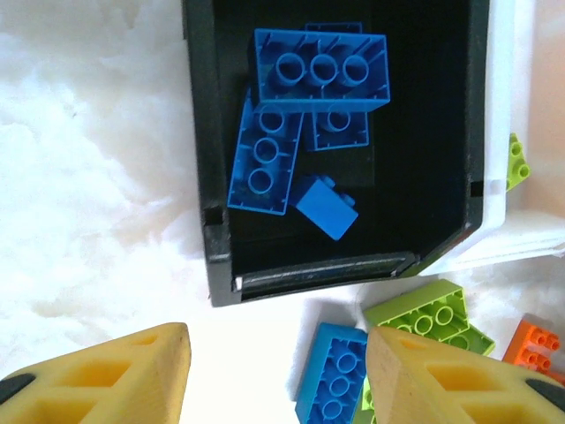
camera to the small orange brick at <534, 339> distance pls 26.2 centimetres.
Estimate depth: the larger lime green brick at <428, 313>. 22.8 centimetres.
What's the straight distance from the small orange brick at <534, 339> over to the pale marbled table at <89, 177>? 32.8 centimetres.
Find the real distance, not the image one, between the blue brick at <335, 375> and the spot at <288, 338>. 3.6 centimetres.
